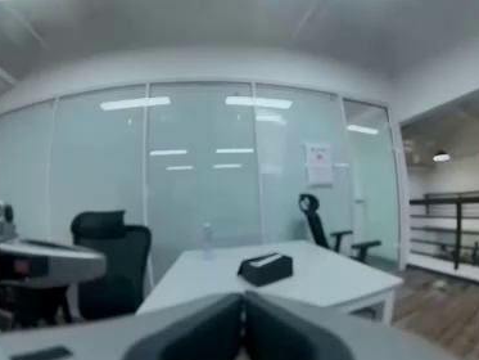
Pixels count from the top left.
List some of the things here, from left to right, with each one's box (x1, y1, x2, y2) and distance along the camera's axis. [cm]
1. black office chair: [71, 211, 152, 320]; 95.7 cm
2. black tissue box: [238, 253, 293, 287]; 78.8 cm
3. black office chair: [299, 193, 381, 264]; 163.5 cm
4. white paper sheet: [304, 143, 334, 186]; 198.1 cm

